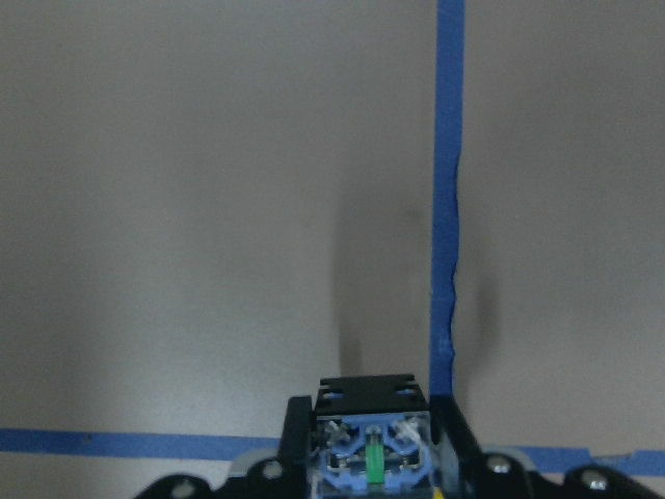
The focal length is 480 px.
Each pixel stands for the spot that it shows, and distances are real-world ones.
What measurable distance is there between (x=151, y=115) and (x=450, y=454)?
0.15m

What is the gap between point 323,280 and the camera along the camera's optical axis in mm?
180

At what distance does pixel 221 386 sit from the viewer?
185mm

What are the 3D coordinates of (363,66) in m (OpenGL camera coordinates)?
(0.011, 0.067, -0.176)

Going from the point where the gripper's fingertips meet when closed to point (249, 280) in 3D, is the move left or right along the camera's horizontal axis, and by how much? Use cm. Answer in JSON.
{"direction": "left", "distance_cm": 4.4}

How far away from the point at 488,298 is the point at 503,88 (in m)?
0.08

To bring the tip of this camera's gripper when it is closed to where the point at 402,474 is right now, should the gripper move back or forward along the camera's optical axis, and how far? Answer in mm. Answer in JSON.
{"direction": "back", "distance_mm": 21}

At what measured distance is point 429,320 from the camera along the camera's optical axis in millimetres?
178

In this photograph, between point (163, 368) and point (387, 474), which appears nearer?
point (387, 474)

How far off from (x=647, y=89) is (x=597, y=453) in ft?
0.43

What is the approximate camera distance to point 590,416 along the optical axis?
0.17 meters

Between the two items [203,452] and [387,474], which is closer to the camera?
[387,474]

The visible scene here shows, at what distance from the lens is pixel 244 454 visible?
6.86 inches

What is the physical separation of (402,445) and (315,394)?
0.167 feet

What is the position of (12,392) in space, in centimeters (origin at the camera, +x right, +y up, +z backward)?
(-12.9, -5.7, -19.2)

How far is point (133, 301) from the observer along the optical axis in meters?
0.19

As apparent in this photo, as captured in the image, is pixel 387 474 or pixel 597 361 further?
pixel 597 361

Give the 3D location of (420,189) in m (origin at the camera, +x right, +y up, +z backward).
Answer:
(0.032, 0.022, -0.176)

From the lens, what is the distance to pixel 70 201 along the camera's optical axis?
187 millimetres

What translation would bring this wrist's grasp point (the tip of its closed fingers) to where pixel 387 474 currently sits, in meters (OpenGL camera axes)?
(0.003, -0.007, 0.021)

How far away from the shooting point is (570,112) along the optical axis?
0.560 ft

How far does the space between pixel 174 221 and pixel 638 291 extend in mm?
172

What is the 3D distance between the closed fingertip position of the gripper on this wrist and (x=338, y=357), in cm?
3.0

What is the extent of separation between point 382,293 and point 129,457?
119 mm

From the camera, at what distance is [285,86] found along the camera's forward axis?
0.18 metres
